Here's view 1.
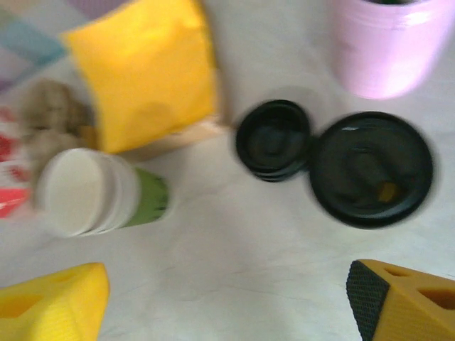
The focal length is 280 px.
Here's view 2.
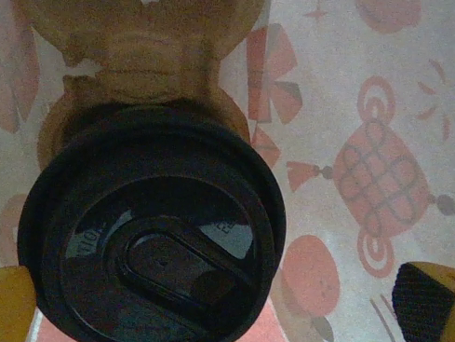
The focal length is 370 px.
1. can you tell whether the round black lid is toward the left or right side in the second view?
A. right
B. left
B. left
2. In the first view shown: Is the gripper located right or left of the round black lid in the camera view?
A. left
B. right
A. left
